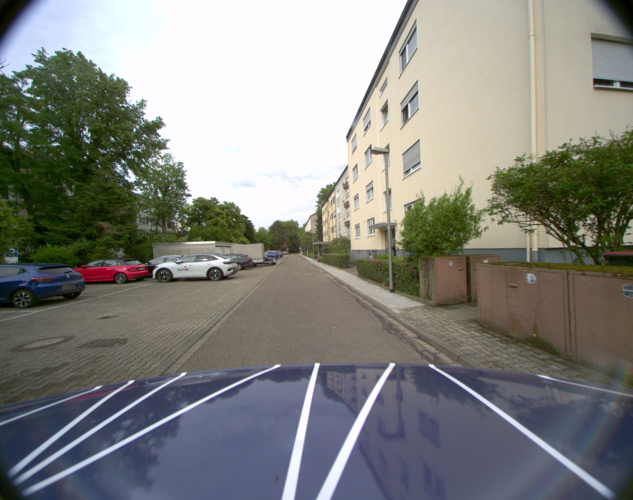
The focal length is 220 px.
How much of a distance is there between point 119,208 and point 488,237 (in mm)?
22612

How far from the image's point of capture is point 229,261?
13.0 m

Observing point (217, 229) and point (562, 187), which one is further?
point (217, 229)

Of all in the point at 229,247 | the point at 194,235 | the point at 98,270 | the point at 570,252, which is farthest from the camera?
the point at 194,235

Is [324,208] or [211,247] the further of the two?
[324,208]

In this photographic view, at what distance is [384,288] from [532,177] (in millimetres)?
5215

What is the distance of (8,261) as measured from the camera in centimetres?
229

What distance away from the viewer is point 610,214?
97.6 inches

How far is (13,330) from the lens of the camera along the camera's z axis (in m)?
5.54

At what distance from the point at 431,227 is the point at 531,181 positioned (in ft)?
8.85

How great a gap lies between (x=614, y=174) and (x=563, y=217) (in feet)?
1.85

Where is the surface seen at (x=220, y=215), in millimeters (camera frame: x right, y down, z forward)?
(-20068, -7533, 45690)

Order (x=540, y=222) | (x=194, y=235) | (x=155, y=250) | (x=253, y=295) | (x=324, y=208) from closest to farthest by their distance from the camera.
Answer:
1. (x=540, y=222)
2. (x=253, y=295)
3. (x=155, y=250)
4. (x=194, y=235)
5. (x=324, y=208)

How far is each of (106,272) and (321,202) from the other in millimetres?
58073

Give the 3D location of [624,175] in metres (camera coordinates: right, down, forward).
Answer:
(3.28, -0.82, 2.38)

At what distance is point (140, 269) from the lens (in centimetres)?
1310

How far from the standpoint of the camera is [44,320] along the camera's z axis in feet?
20.8

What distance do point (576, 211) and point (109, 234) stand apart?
2204 centimetres

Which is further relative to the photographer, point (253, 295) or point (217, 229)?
point (217, 229)

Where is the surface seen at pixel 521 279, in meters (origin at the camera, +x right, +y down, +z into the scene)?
(2.76, 0.37, 3.00)

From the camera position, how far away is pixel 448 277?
4998 mm

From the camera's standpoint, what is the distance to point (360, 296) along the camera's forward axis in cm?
740

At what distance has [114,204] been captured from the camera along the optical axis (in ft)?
54.8
